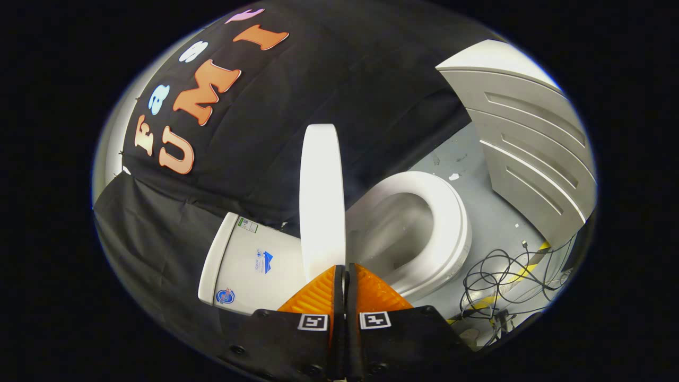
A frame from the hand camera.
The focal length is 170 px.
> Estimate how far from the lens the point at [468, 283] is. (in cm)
45.7 centimeters.
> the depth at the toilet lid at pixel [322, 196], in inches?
5.6 inches.
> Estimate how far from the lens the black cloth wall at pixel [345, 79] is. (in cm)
65.8 centimeters.
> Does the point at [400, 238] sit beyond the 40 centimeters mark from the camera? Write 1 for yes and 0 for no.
1
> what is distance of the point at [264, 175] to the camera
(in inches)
37.9 inches.
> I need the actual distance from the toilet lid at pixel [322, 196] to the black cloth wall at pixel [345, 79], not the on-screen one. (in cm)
83.9 centimeters.
